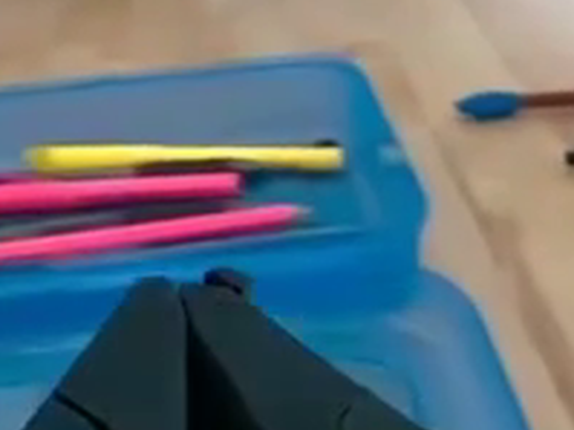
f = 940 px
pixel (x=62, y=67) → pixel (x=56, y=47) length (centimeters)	3.0
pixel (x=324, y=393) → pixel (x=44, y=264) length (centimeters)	23.4
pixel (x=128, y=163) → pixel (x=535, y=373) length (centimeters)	17.6
